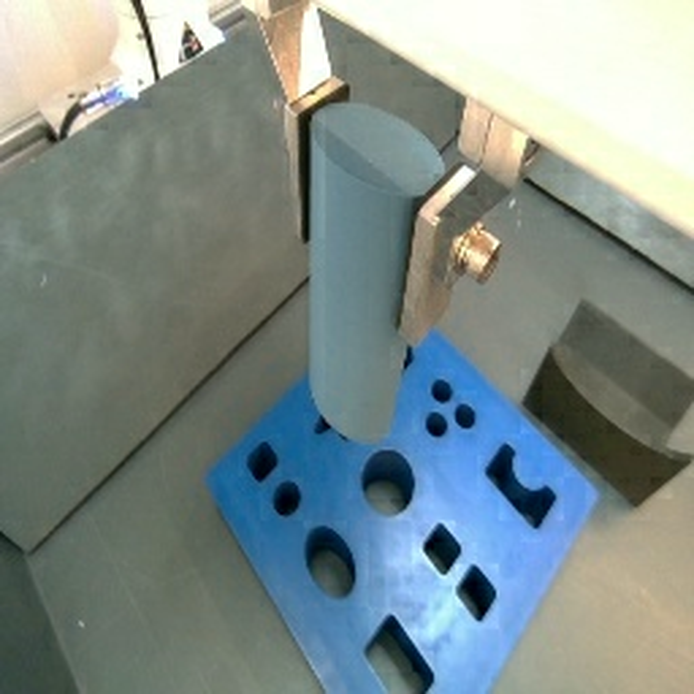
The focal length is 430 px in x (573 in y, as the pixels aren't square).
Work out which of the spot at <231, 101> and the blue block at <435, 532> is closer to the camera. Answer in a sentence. The blue block at <435, 532> is in front.
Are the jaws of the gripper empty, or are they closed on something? The jaws are closed on a piece, which they hold between them.
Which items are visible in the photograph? The photograph shows a metal gripper, a blue-grey cylindrical piece, a blue board with variously shaped holes, a dark grey block with a curved face, and grey panels.
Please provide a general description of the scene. A gripper with metal jaws holds a blue-grey cylindrical piece above a blue board containing holes of several shapes. A dark grey block with a curved face rests on the grey surface to the right. Grey panels surround the work area, and some cables and equipment are visible in the upper left.
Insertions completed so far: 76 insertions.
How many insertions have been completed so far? A total of 76 insertions have been completed so far.
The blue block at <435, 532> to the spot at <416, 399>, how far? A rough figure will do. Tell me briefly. Just about 9 cm.
